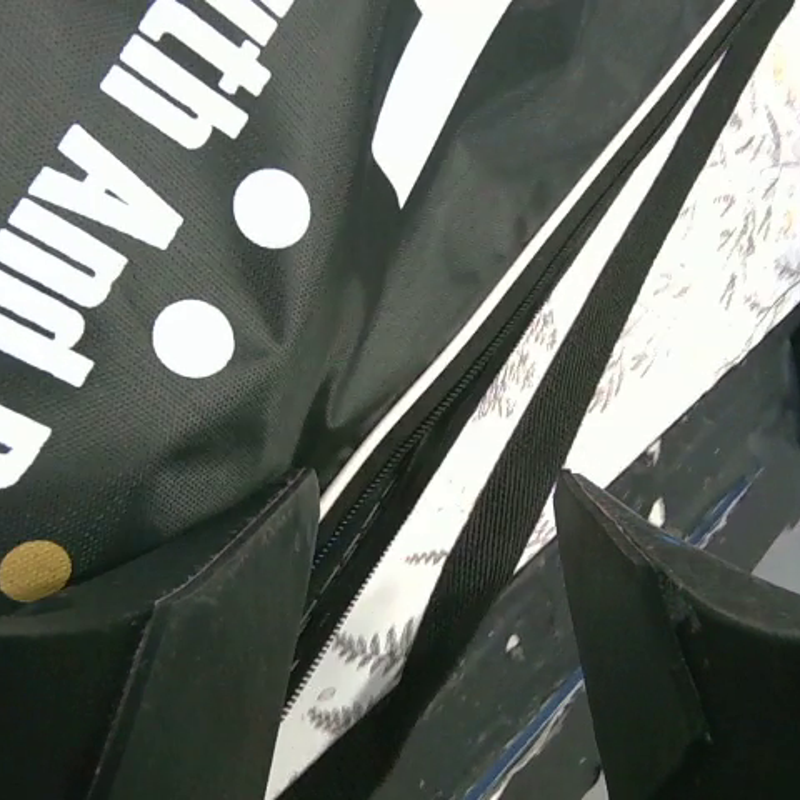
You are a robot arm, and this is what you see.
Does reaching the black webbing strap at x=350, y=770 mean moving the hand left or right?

left

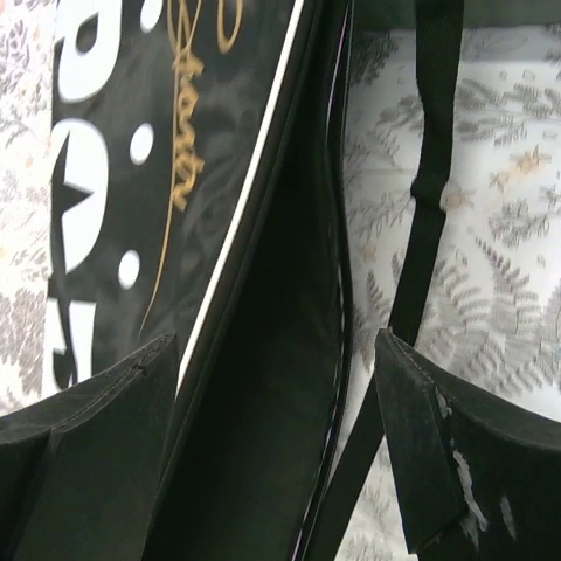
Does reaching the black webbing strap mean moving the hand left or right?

right

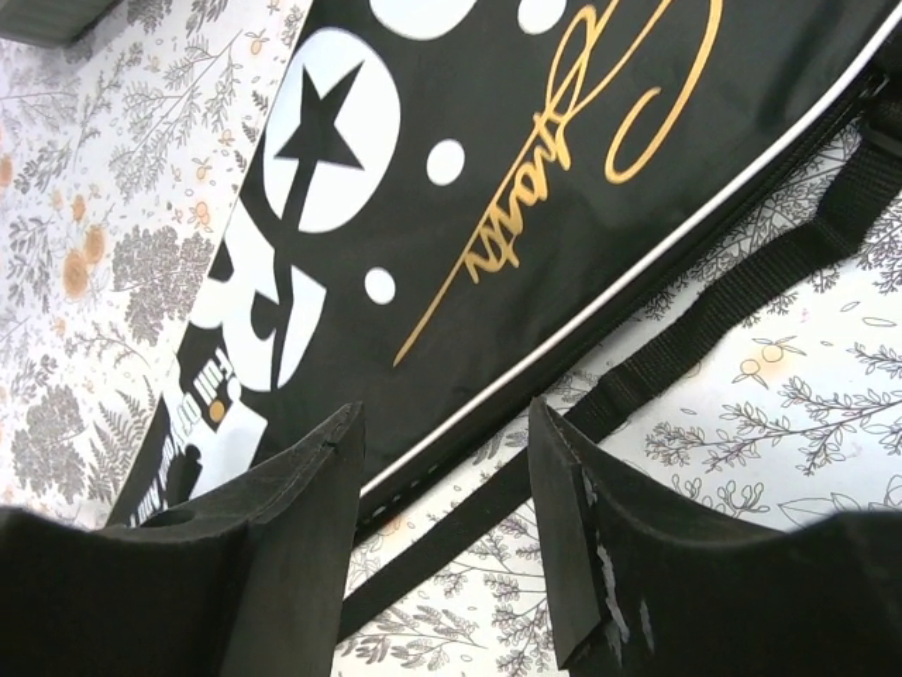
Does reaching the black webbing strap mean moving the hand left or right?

right

